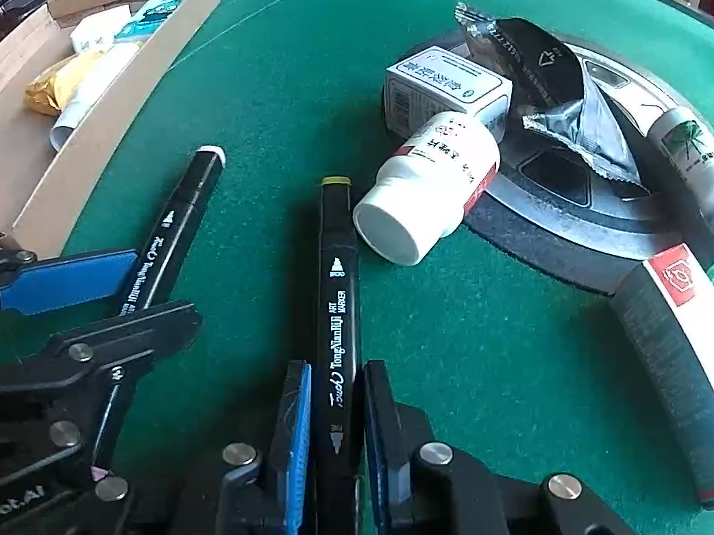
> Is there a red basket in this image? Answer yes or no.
No.
> Where in the image can you see a white carton? Write "n/a" for anything that's not in the picture.
x=444, y=88
> Estimate the distance from the camera to the black foil pouch. Report lengths in m. Use a full sentence. Write "n/a" for anything that's not in the picture.
The camera sees the black foil pouch at a depth of 0.162 m.
> Point to the round grey disc. Write "n/a" for anything that's not in the picture.
x=567, y=225
> Can I get the width of the white bottle at x=430, y=183? Report lengths in m. Use a full sentence. Write "n/a" for anything that's not in the picture.
The span of the white bottle at x=430, y=183 from edge to edge is 0.032 m.
